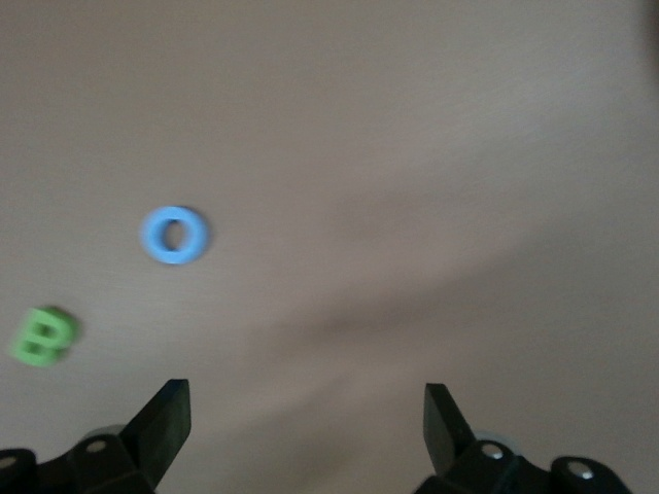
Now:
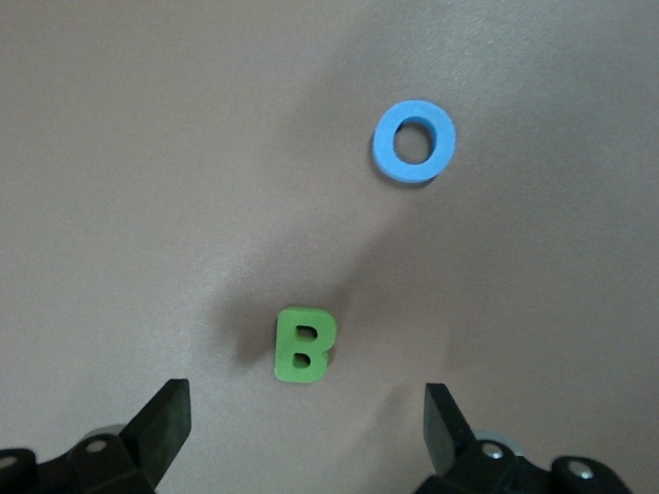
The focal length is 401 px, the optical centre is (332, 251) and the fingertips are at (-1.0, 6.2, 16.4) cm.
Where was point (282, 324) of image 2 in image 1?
[28, 317]
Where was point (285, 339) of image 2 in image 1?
[25, 328]
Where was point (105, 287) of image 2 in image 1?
out of view
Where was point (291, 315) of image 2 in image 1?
[36, 314]
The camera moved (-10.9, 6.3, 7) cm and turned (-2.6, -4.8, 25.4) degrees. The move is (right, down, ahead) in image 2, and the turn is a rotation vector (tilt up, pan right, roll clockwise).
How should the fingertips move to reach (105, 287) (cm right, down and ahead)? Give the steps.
Match in image 1: out of view, so can't triangulate
Estimated depth ≈ 18.0 cm
Right of the camera = (x - centre x) · depth / focal length = (105 - 332) · 18.0 / 401 = -10.2 cm
Down from the camera = (y - centre y) · depth / focal length = (287 - 251) · 18.0 / 401 = 1.6 cm
From the fingertips = (right, down, depth) - fingertips = (-10.2, 1.6, 18.0) - (-1.0, 6.2, 16.4) = (-9.2, -4.6, 1.6) cm
If I closed now, would that point be between the fingertips? no
